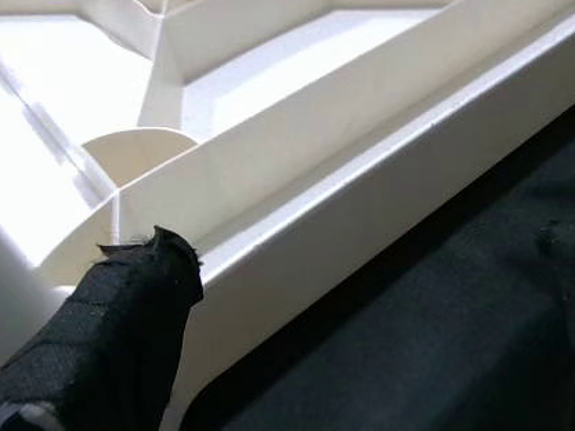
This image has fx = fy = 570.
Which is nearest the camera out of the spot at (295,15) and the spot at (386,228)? spot at (386,228)
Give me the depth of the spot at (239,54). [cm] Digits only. 26.0
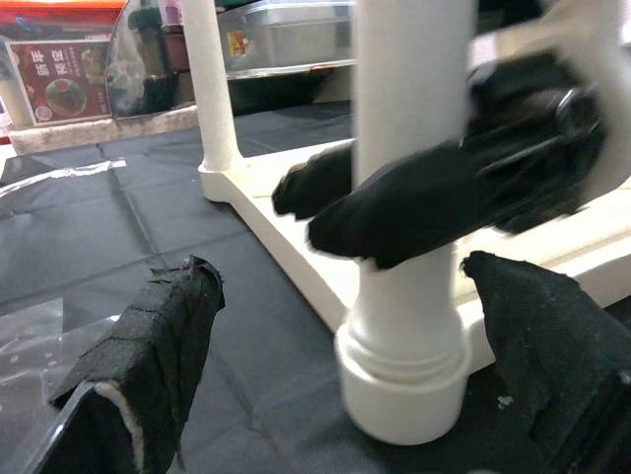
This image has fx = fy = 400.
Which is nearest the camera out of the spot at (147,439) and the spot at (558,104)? spot at (147,439)
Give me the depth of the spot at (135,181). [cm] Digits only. 53.2
